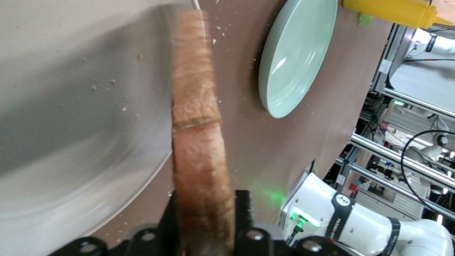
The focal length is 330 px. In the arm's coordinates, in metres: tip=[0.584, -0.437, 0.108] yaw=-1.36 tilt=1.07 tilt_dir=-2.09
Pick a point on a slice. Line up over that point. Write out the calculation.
Slice: at (198, 157)
Spot straight below the gripper: (77, 116)
Offset right in the picture: about -0.006 m (measured in the arm's xy plane; from this camera angle, the point appears right of the landing spot)
Offset up in the picture: about 0.051 m (measured in the arm's xy plane; from this camera angle, the point appears below the landing spot)
Picture right, in the arm's axes = (cos(yaw), sin(yaw)) = (cos(-1.36), sin(-1.36)) = (0.209, -0.978)
Picture up, in the arm's axes = (-sin(yaw), cos(yaw)) = (0.978, 0.209)
Move = offset right * picture right + offset up * picture up = -0.006 * (0.209, -0.978) + 0.051 * (0.978, 0.209) = (0.049, 0.017) m
Target = tip + move = (0.584, -0.437) + (0.049, 0.017) = (0.633, -0.420) m
Distance to move = sqrt(0.049^2 + 0.017^2) = 0.052 m
Lined up to begin with (within 0.02 m)? 0.052 >= 0.02, so no
